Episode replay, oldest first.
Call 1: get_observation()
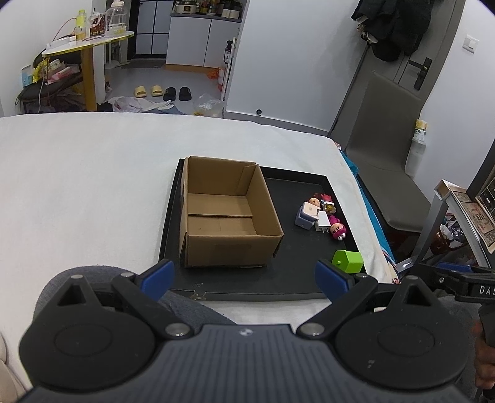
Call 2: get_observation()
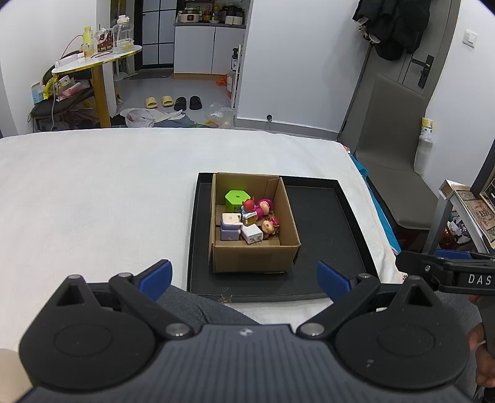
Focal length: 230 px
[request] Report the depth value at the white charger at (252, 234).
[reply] 18.5 in
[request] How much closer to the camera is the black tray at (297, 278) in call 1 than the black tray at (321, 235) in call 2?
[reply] 4.7 in
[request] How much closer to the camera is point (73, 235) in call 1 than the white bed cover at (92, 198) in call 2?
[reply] 6.1 in
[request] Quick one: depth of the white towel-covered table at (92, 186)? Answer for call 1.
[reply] 18.4 in
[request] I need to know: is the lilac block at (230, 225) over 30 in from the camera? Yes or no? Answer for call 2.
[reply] no
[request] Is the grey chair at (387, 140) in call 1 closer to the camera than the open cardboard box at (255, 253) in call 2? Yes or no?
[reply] no
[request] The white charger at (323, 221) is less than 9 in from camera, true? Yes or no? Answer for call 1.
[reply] no
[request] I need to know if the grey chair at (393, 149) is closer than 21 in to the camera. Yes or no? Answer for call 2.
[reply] no
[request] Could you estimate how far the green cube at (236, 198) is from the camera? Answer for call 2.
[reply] 20.1 in
